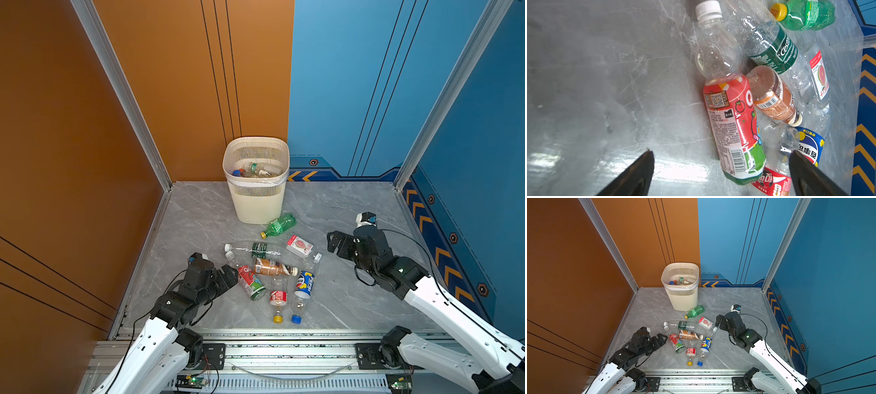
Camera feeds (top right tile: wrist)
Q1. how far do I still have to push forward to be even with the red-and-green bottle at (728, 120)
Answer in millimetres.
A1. about 67 mm

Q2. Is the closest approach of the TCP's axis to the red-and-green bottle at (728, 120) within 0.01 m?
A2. no

